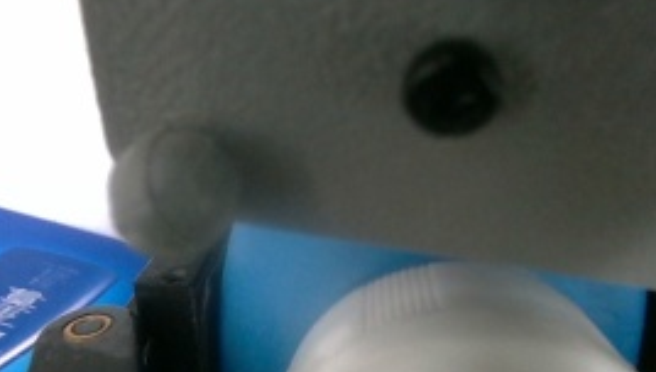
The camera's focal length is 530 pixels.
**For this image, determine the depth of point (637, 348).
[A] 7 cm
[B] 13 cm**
A

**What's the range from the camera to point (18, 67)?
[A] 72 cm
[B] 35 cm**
B

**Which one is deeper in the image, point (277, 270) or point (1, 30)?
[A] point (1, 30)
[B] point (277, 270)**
A

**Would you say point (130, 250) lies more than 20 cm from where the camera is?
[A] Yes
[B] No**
A

